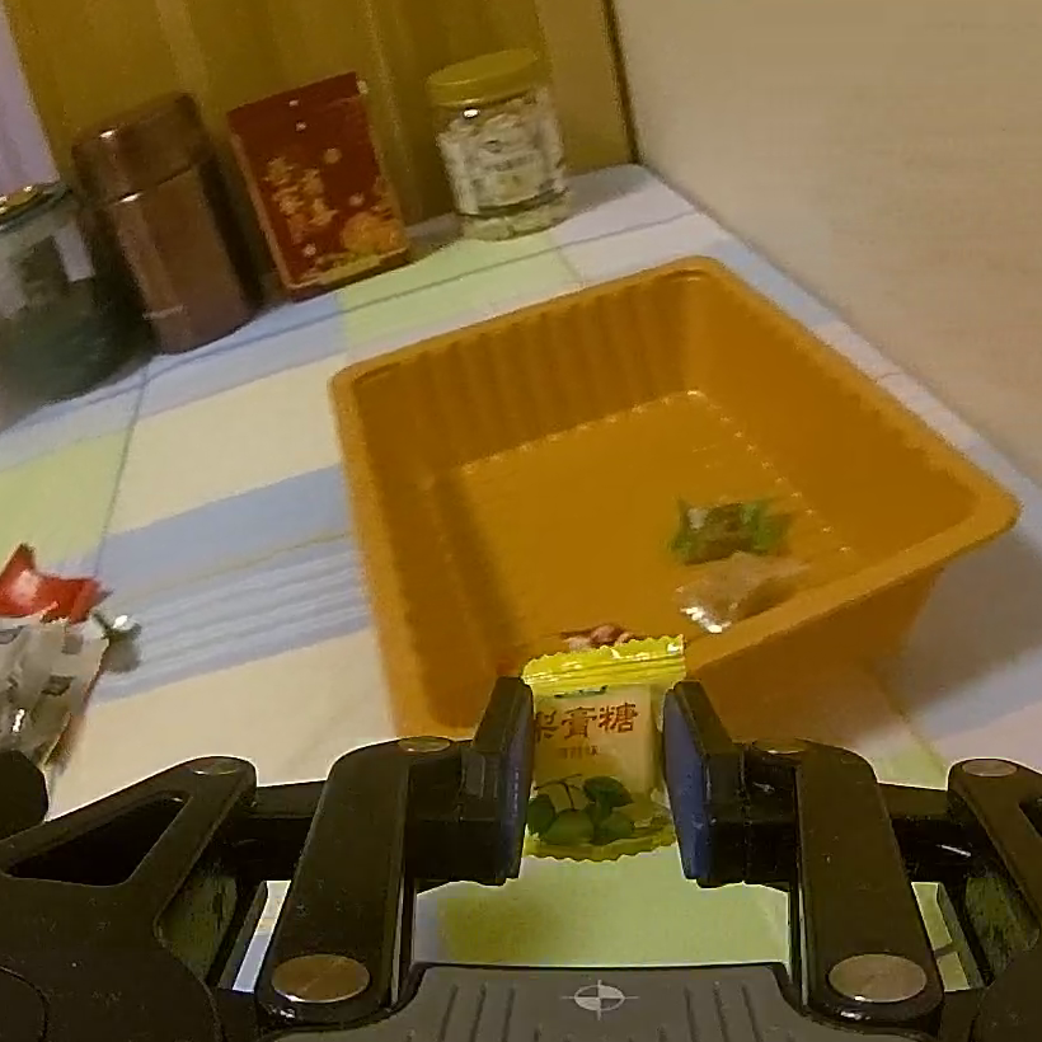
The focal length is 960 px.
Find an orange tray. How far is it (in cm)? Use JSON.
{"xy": [525, 454], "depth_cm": 49.6}
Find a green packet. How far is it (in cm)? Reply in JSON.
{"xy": [596, 770], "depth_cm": 13.3}
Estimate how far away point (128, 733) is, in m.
0.38
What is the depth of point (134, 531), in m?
0.52
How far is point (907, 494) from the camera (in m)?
0.35
